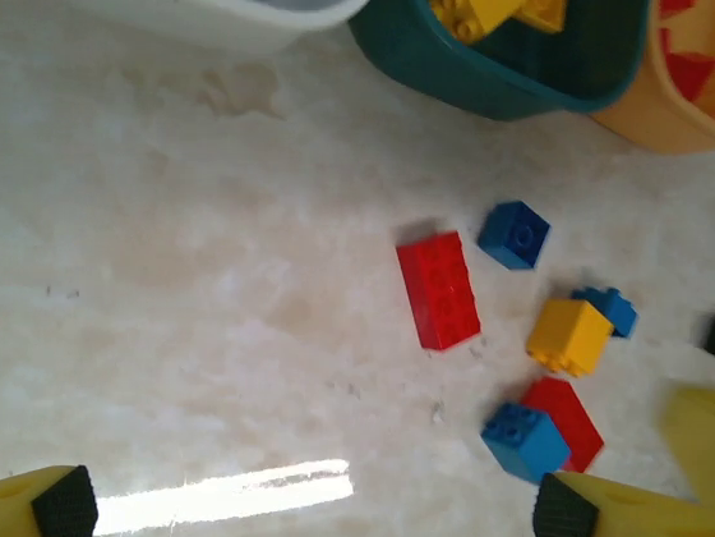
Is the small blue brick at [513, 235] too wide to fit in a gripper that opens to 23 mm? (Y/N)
Y

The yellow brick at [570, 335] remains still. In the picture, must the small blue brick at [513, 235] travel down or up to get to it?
Down

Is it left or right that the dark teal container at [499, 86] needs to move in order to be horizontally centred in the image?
Left

